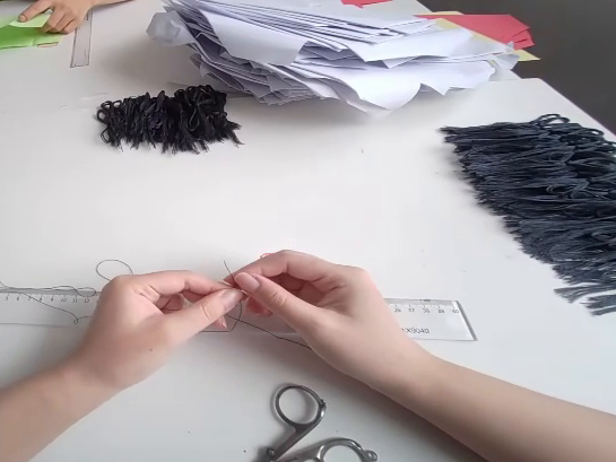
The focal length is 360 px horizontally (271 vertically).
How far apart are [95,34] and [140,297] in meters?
0.693

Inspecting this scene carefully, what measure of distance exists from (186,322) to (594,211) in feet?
1.219

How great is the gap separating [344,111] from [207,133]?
173 mm

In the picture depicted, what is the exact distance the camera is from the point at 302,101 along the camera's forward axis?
452mm

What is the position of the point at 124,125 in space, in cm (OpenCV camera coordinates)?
(-21.0, -16.7, 36.9)

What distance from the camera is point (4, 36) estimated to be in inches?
19.35

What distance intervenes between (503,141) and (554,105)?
0.133 meters

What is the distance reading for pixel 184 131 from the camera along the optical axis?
371mm

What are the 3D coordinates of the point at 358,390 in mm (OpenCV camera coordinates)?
(25, 136, 281)

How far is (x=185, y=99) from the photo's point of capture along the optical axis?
0.386 m

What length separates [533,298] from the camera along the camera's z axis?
36.4cm

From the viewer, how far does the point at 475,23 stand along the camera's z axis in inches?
25.98

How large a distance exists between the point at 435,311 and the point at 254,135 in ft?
0.902

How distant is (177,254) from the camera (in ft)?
1.022

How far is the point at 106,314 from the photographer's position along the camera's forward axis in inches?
8.16

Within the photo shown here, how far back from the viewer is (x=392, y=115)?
46.3 centimetres

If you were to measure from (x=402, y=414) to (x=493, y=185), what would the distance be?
0.272m

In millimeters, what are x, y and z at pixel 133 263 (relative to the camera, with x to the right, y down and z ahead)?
(-151, 41, 295)
